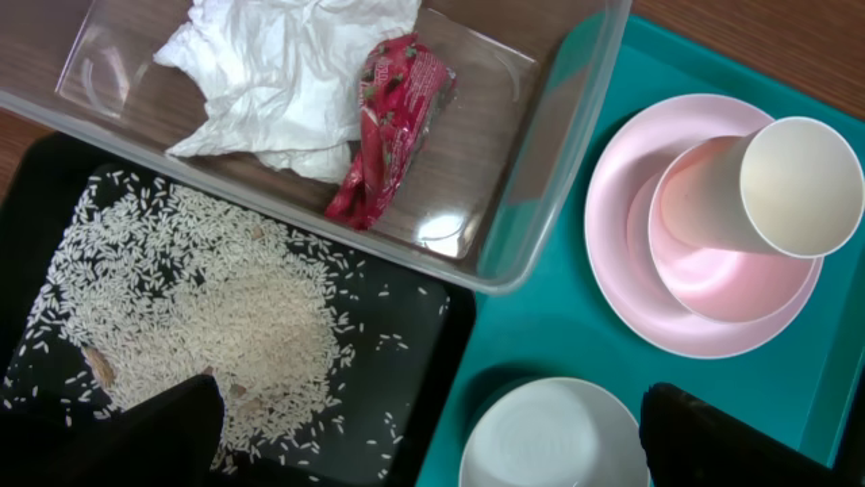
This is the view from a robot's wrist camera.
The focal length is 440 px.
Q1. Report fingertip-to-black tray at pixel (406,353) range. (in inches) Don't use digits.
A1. Eight inches.

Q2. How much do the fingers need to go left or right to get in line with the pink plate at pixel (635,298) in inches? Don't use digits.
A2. Right by six inches.

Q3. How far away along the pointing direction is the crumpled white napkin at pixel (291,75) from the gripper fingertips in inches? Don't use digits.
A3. Eight inches.

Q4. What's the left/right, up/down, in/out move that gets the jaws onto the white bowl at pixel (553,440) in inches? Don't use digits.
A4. Right by three inches; down by seven inches; forward by six inches.

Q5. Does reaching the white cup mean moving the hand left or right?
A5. Right.

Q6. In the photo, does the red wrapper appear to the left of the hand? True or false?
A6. True.

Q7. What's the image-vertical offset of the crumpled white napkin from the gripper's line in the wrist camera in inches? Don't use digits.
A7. Up by two inches.

